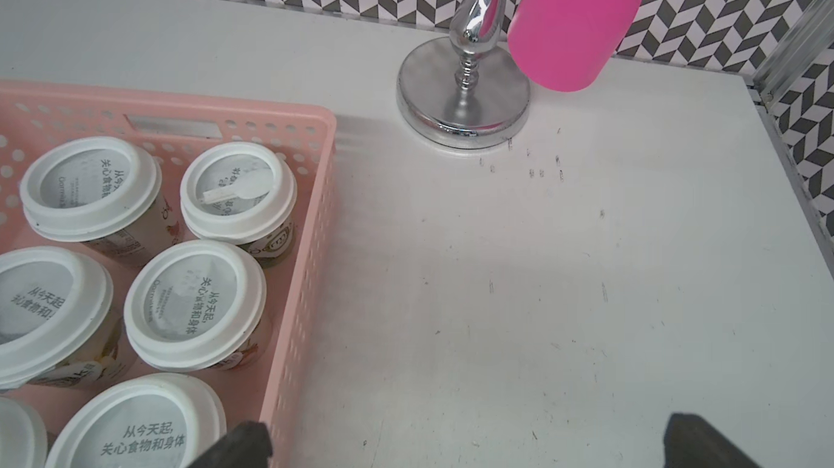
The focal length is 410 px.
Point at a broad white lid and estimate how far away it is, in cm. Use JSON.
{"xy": [142, 431], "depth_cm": 20.3}
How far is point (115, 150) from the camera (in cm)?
27.9
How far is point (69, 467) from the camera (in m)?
0.191
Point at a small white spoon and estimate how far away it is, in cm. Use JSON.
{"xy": [251, 186], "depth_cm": 28.1}
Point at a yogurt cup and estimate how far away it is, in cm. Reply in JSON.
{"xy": [29, 320], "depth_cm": 22.4}
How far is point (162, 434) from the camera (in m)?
0.202
